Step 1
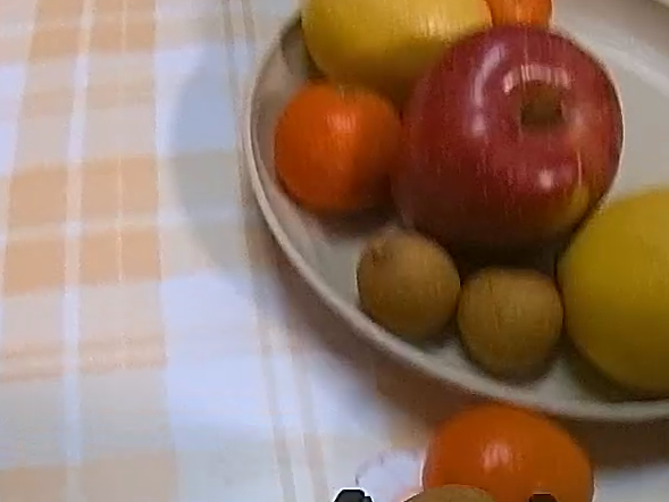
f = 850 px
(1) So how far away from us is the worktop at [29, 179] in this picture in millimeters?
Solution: Approximately 250 millimeters
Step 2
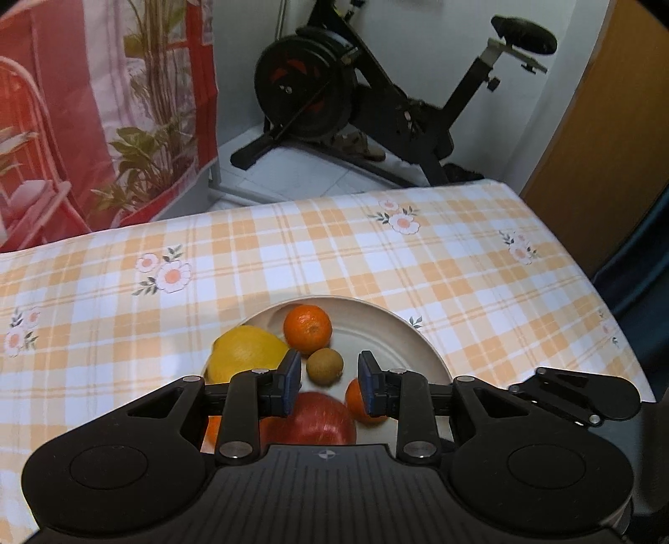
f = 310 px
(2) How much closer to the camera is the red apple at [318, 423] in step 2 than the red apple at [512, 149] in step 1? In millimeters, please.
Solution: 49 millimeters
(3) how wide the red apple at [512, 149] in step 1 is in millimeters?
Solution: Approximately 59 millimeters
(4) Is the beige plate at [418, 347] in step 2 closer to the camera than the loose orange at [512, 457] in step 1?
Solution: No
